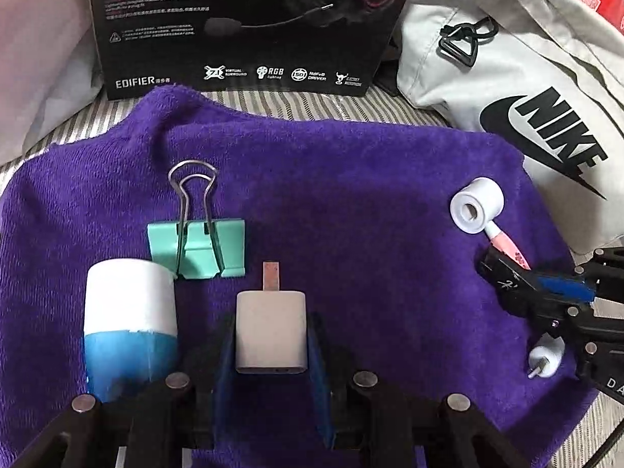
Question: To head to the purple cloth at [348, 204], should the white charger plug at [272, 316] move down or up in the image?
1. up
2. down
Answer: 1. up

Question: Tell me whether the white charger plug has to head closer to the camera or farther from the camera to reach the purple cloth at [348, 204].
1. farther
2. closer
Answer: 1. farther

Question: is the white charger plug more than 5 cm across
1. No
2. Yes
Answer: 1. No

